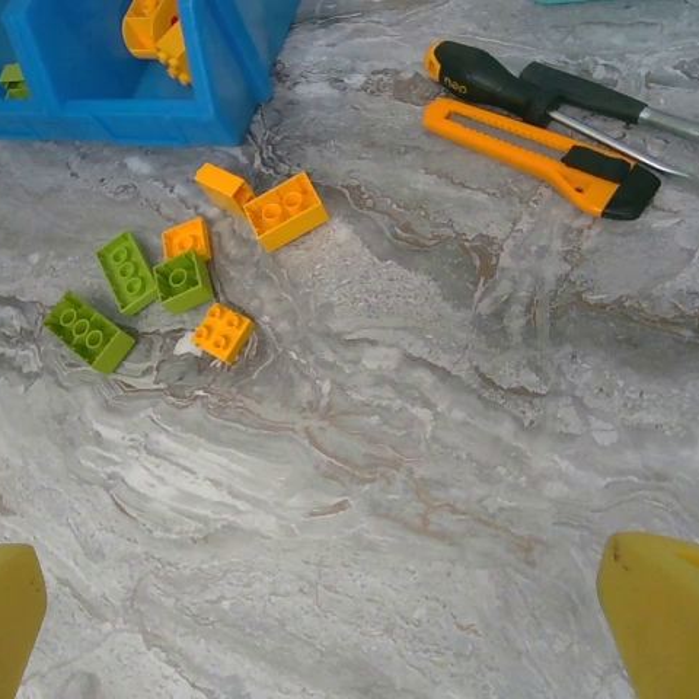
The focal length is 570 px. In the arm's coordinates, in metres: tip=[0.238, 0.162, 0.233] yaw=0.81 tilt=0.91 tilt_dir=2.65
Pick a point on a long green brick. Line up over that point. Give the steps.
Long green brick: at (91, 331)
Going straight down, the gripper lands at: (462, 590)
Offset right in the image ≈ -0.226 m
Offset up in the image ≈ 0.167 m
Image right, in the arm's axes = (cos(yaw), sin(yaw)) = (cos(0.81), sin(0.81)) = (0.689, 0.724)
Image up, in the arm's axes = (-sin(yaw), cos(yaw)) = (-0.724, 0.689)
Move = offset right × image right + offset up × image up = -0.226 × (0.689, 0.724) + 0.167 × (-0.724, 0.689) = (-0.277, -0.049) m
Target = tip + move = (0.238, 0.162) + (-0.277, -0.049) = (-0.039, 0.113) m
Distance to move = √((-0.277)² + (-0.049)²) = 0.281 m
Already lined up (within 0.02 m)? 0.281 ≥ 0.02, so no
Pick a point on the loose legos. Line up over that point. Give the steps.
Loose legos: at (169, 284)
Going straight down, the gripper lands at: (462, 590)
Offset right in the image ≈ -0.172 m
Offset up in the image ≈ 0.197 m
Image right, in the arm's axes = (cos(yaw), sin(yaw)) = (cos(0.81), sin(0.81)) = (0.689, 0.724)
Image up, in the arm's axes = (-sin(yaw), cos(yaw)) = (-0.724, 0.689)
Move = offset right × image right + offset up × image up = -0.172 × (0.689, 0.724) + 0.197 × (-0.724, 0.689) = (-0.261, 0.011) m
Target = tip + move = (0.238, 0.162) + (-0.261, 0.011) = (-0.023, 0.173) m
Distance to move = √((-0.261)² + 0.011²) = 0.261 m
Already lined up (within 0.02 m)? 0.261 ≥ 0.02, so no
